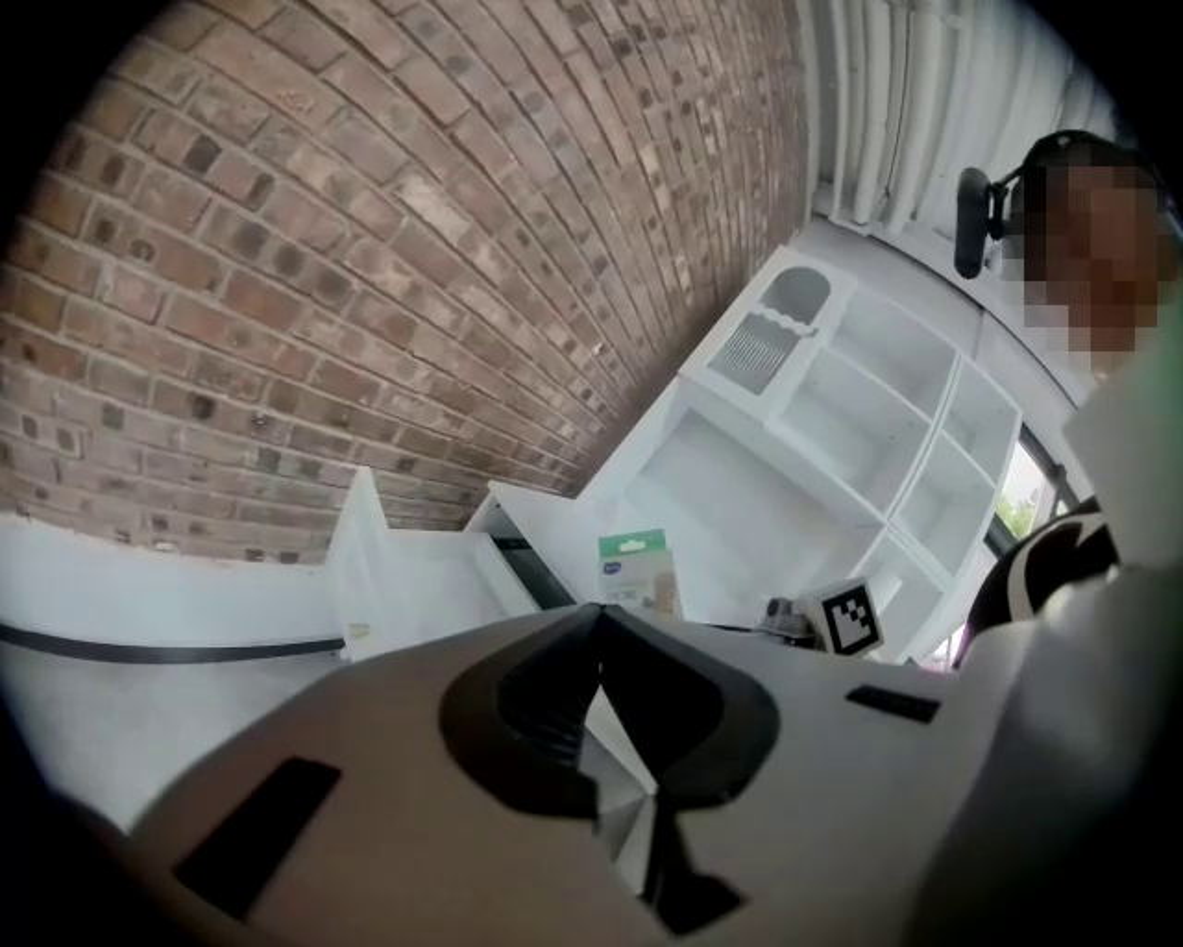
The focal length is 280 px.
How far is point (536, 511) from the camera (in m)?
0.599
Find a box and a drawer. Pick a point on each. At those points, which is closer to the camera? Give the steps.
Box: at (636, 570), depth ≈ 24.4 cm
Drawer: at (416, 589), depth ≈ 43.9 cm
Depths: 24.4 < 43.9
Closer: box
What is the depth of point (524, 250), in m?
0.413
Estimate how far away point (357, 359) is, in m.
0.342
